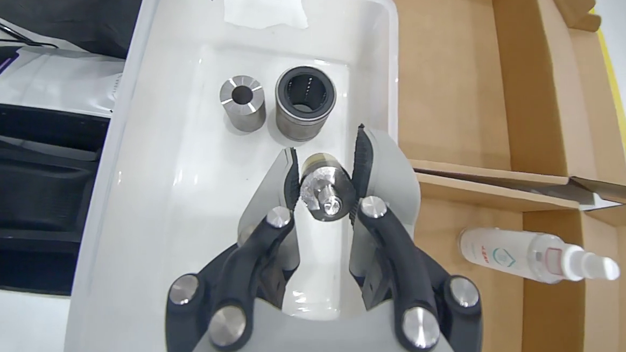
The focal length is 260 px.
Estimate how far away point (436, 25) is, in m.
0.346
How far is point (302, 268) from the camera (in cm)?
25.2
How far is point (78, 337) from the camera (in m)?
0.132
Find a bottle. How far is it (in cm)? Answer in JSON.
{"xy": [517, 258], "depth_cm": 20.9}
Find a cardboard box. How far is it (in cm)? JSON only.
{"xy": [544, 337], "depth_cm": 25.3}
